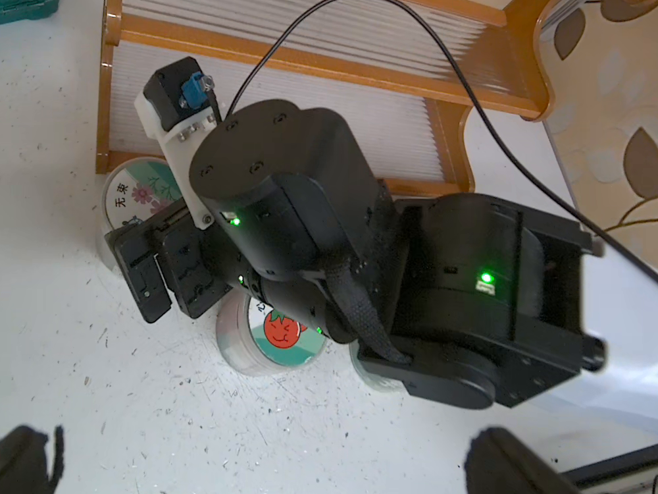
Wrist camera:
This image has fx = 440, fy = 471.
Going by depth from the camera, is pixel x=49, y=112 the nearer one relative to pixel x=301, y=190?
=> No
Going by depth from the camera, is pixel x=574, y=263 the nearer one relative to pixel x=100, y=219?
=> Yes
Going by depth from the camera, is pixel x=510, y=10 the nearer one relative to pixel x=114, y=27?
=> No
